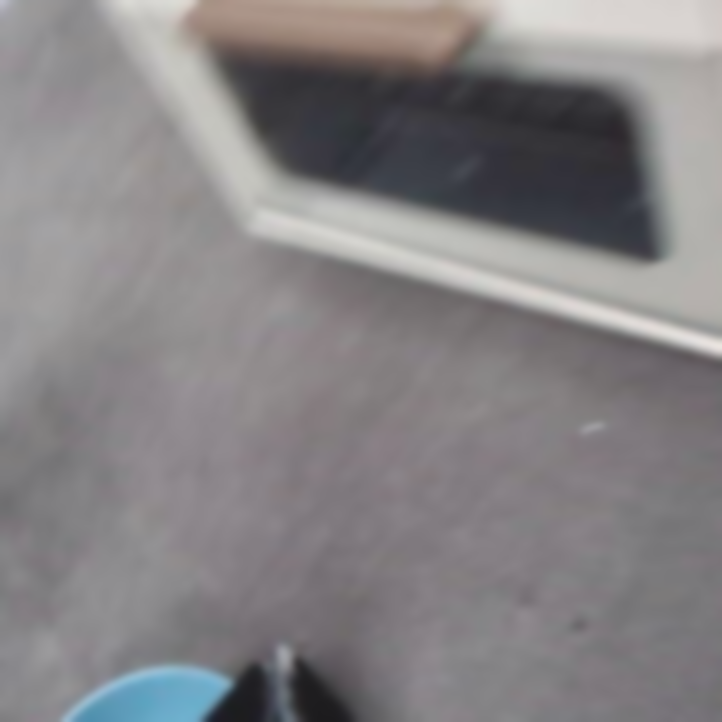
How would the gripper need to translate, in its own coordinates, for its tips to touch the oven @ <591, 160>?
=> 113 mm right, 59 mm up and 263 mm forward
